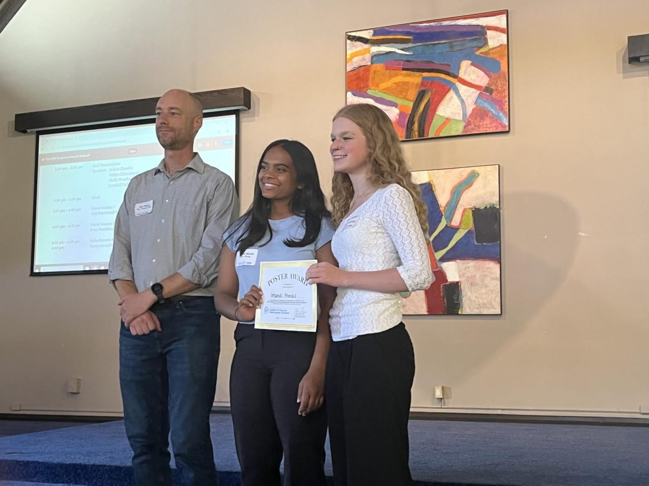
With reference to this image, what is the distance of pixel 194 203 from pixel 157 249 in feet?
0.62

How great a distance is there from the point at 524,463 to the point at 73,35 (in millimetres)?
4778

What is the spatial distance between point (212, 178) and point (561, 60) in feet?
9.77

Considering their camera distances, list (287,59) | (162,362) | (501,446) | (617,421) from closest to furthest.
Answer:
(162,362), (501,446), (617,421), (287,59)

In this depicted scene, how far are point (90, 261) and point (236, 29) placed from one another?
210cm

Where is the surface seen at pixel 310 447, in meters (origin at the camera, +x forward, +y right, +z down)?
(1.86, -0.04, 0.54)

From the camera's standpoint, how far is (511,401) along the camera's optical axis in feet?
14.4

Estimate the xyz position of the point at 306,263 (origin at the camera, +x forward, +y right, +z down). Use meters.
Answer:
(1.90, -0.05, 0.06)

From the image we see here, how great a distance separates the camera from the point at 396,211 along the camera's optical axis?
1799mm

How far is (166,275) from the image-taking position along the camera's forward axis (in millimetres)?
2242

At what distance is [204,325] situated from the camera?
7.17ft

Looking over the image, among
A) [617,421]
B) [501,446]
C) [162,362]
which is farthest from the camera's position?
[617,421]

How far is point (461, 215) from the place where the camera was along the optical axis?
4547 mm

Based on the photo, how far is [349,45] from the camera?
491cm

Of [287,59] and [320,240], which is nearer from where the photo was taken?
[320,240]

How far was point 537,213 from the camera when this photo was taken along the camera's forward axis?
443 cm

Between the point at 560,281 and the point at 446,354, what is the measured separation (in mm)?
849

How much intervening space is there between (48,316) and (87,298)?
380 millimetres

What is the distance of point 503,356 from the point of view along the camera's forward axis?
4.43 meters

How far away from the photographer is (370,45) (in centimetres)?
485

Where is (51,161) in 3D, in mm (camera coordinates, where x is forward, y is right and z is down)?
(5633, -2190, -652)

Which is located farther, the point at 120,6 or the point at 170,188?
the point at 120,6
